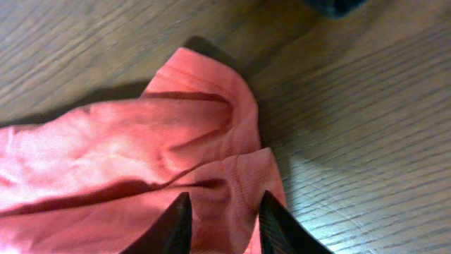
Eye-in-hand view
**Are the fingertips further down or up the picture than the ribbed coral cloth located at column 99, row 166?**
Down.

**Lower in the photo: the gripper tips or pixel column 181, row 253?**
Pixel column 181, row 253.

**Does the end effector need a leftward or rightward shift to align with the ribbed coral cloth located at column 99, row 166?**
Left.

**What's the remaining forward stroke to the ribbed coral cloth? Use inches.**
About 1.8 in.

